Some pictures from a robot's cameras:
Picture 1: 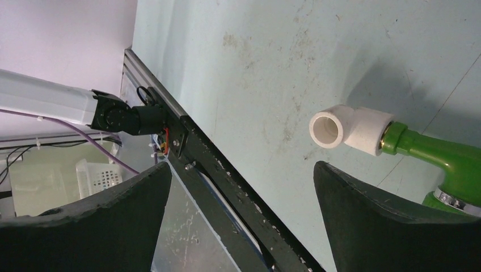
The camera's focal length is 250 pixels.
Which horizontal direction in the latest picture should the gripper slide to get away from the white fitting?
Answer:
left
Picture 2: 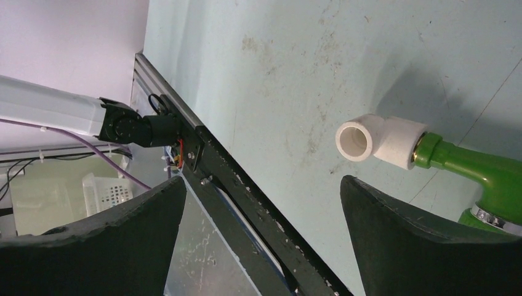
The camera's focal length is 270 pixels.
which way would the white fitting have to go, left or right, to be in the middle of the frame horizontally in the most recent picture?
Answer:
left
